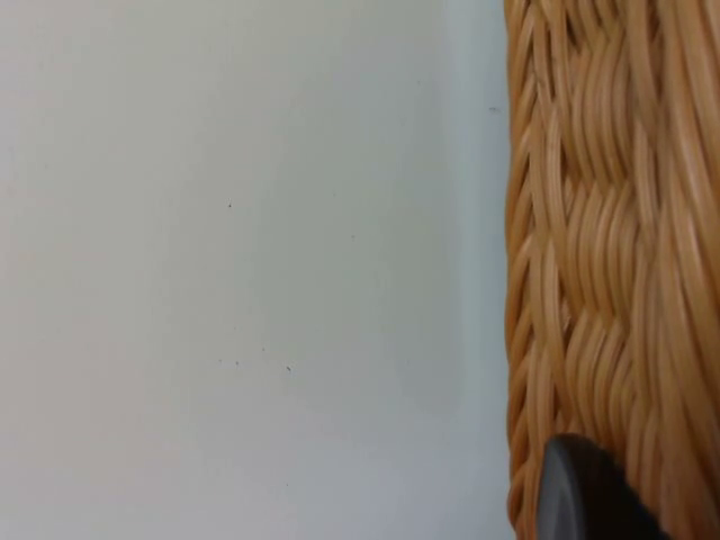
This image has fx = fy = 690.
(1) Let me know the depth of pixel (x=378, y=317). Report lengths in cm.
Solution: 30.8 centimetres
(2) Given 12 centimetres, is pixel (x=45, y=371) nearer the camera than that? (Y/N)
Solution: N
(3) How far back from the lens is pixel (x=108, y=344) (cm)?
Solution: 25.2 centimetres
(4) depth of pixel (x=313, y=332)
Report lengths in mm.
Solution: 292 millimetres
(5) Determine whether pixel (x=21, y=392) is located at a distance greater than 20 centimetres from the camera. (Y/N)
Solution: Y
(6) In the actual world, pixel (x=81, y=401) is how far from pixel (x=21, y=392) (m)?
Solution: 0.019 metres
